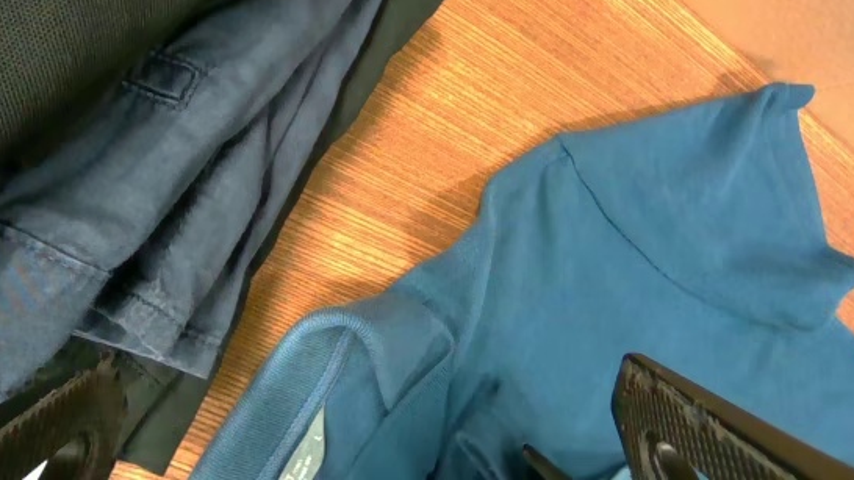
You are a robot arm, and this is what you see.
To bring the blue cloth at (642, 247) over to the small pale label at (307, 455), does the robot need to move it down or up in the image?
Answer:
down
which direction does the small pale label at (307, 455) need to be dragged to reach the blue cloth at (642, 247), right or left?
Answer:
right
